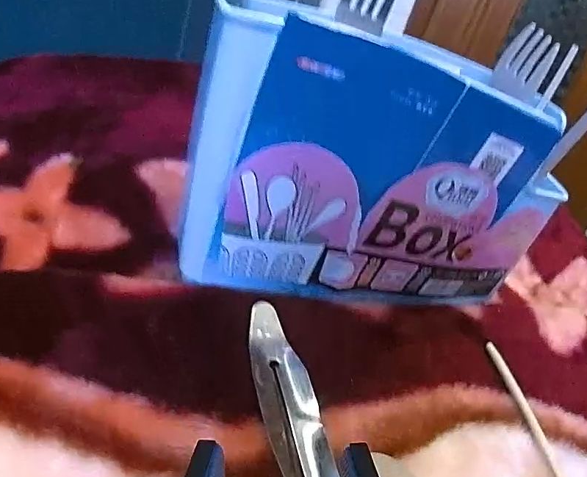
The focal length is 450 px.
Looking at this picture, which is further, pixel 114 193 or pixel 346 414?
pixel 114 193

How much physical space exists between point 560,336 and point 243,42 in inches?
9.51

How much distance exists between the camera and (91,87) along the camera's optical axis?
0.34 meters

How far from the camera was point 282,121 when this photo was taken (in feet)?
0.50

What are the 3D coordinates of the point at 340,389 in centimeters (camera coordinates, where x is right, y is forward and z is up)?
(1.8, 16.8, -5.8)

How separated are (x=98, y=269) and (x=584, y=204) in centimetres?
159.6

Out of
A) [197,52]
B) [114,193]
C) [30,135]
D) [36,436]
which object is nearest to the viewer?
[36,436]

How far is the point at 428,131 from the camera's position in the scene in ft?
0.52

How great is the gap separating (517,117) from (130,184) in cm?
19.7

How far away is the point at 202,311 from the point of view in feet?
0.60

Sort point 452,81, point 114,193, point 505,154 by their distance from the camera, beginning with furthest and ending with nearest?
point 114,193 → point 505,154 → point 452,81

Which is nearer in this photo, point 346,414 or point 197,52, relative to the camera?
point 346,414

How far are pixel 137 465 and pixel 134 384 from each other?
0.03 metres

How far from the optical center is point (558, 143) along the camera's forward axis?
0.17m

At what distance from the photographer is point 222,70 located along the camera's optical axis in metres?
0.15

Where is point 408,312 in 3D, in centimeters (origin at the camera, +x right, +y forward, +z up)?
(5.7, 21.7, -3.5)

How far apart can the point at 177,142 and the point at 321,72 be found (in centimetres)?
17.5

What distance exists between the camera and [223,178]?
0.17 meters

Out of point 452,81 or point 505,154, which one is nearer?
point 452,81

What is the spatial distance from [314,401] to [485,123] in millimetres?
122

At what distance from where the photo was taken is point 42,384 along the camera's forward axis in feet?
0.44

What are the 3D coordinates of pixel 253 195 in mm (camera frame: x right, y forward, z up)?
(-15, 172, 17)

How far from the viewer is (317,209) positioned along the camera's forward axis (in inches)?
6.99
